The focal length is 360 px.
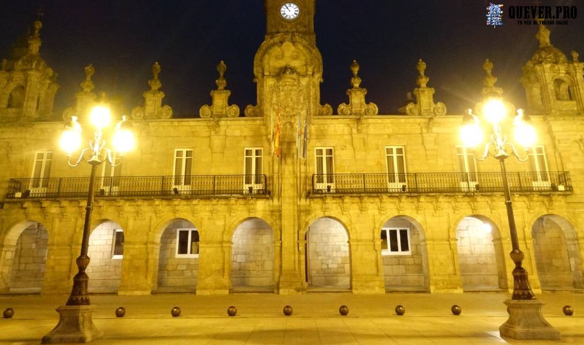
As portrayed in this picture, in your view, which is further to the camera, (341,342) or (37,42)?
(37,42)

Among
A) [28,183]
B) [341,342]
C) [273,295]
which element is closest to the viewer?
[341,342]

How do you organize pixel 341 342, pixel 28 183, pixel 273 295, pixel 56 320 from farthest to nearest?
1. pixel 28 183
2. pixel 273 295
3. pixel 56 320
4. pixel 341 342

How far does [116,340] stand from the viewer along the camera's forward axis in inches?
303

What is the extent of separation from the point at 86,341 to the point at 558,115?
77.6 ft

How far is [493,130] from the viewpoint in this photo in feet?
31.3

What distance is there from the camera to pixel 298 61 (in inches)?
810

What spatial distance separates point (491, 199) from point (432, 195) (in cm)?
307

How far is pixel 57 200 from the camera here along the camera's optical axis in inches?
726

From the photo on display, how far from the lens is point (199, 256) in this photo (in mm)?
17953

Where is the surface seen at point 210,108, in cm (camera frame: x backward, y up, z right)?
(-2041, 369, -468)

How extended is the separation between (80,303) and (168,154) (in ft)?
42.4

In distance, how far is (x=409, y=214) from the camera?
717 inches

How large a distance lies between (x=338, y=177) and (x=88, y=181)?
13584 mm

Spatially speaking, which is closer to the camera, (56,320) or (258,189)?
(56,320)

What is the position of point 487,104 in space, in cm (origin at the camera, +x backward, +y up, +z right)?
(-966, 185, 531)

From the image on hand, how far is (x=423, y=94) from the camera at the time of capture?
807 inches

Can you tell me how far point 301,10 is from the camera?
72.3ft

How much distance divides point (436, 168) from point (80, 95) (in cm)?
2069

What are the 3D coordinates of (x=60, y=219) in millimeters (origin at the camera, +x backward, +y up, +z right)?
(-18516, -2474, -12070)

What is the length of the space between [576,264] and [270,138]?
16912 mm

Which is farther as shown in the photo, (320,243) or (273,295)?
(320,243)

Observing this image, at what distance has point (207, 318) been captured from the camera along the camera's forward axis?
1062cm
